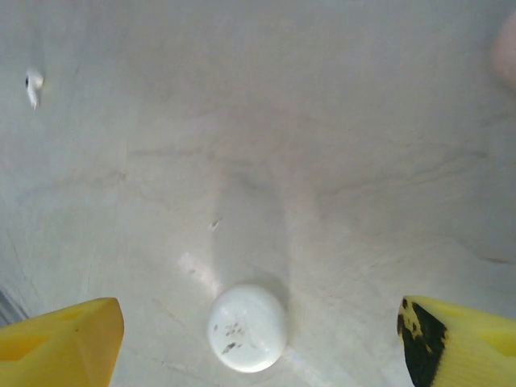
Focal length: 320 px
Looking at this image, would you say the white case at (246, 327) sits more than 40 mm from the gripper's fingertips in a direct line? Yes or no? yes
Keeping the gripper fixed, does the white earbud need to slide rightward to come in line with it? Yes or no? yes
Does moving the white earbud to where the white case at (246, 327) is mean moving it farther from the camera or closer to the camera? closer
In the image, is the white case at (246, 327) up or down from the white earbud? down
